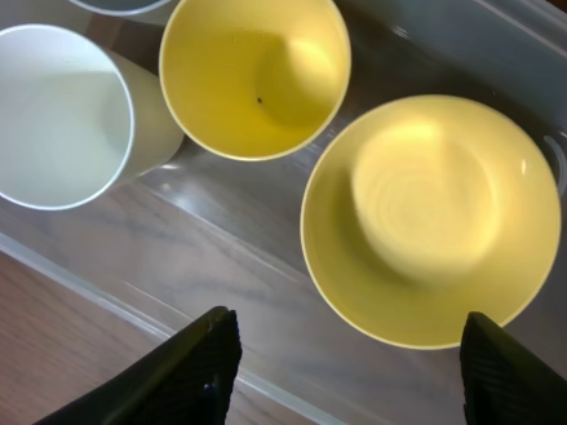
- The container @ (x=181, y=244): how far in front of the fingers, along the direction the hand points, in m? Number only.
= 0.159
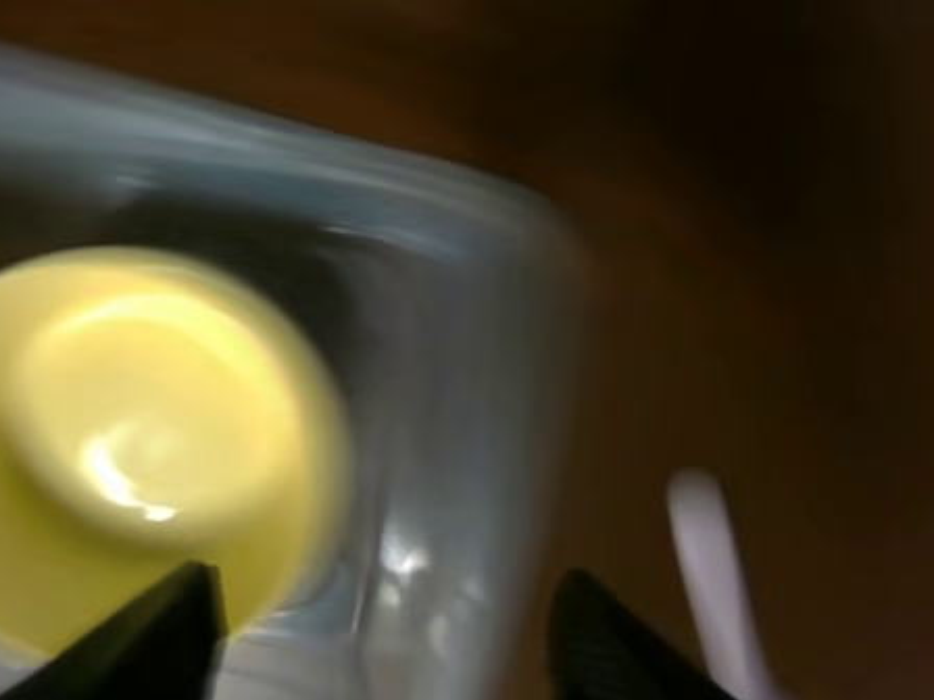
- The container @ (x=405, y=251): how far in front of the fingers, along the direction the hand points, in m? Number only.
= 0.169
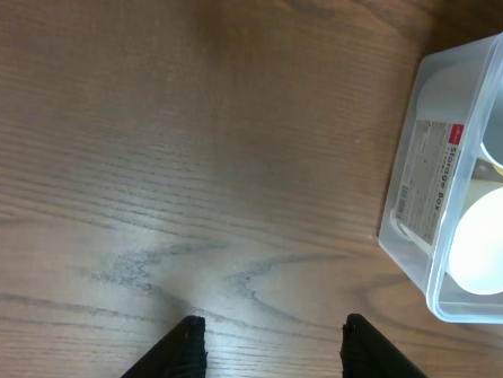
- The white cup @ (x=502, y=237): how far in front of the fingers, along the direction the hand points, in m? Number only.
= 0.136
